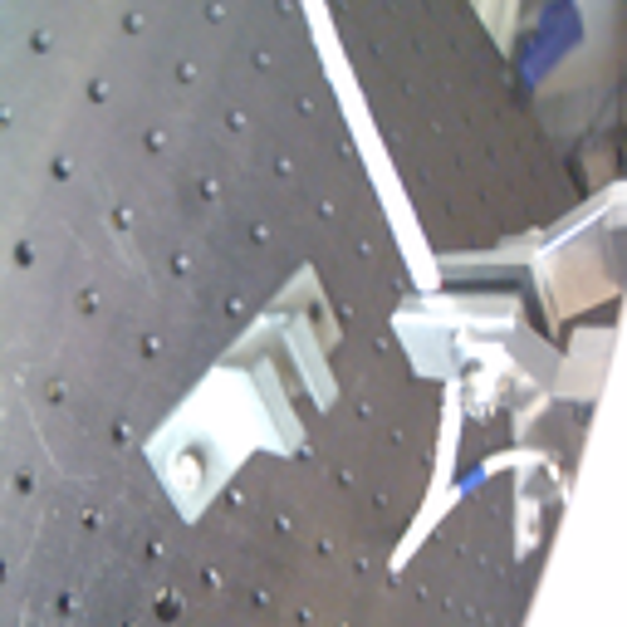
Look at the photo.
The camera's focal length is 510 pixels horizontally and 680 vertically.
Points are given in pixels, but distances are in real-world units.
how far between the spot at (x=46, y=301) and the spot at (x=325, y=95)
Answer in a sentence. The actual distance between the spot at (x=46, y=301) and the spot at (x=325, y=95) is close to 138 mm.
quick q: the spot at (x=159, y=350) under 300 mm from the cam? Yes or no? yes
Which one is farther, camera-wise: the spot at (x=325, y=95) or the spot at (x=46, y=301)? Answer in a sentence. Between the spot at (x=325, y=95) and the spot at (x=46, y=301), the more distant from the lens is the spot at (x=325, y=95).
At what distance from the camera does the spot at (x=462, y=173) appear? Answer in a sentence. The depth at the spot at (x=462, y=173) is 286 mm.
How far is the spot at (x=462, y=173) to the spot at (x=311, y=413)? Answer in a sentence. The estimated distance from the spot at (x=311, y=413) to the spot at (x=462, y=173) is 146 mm.
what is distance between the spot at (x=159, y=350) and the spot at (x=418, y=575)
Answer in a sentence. Measured in 3D, the distance from the spot at (x=159, y=350) to the spot at (x=418, y=575) is 167 mm.
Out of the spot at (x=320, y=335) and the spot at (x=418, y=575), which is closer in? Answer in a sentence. Of the spot at (x=320, y=335) and the spot at (x=418, y=575), the shallower in depth is the spot at (x=320, y=335).
